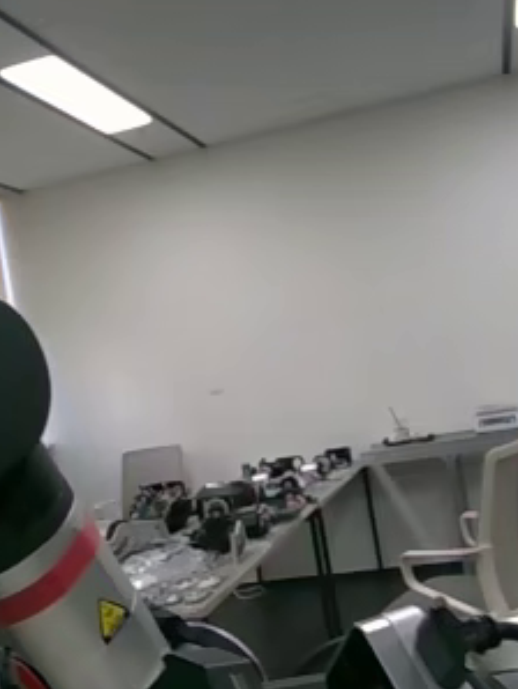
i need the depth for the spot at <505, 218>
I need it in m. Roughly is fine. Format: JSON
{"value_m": 4.8}
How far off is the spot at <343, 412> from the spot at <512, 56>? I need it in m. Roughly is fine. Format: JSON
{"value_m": 2.0}
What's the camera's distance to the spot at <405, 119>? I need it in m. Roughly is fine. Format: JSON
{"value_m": 5.0}
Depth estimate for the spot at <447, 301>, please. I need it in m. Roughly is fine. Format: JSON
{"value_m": 4.8}
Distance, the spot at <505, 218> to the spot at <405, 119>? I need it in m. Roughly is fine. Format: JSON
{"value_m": 0.8}
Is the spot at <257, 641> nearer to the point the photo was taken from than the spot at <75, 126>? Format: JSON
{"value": true}
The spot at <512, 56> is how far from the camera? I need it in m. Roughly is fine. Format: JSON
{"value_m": 4.6}
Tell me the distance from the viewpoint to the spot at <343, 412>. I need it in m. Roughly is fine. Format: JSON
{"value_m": 5.0}
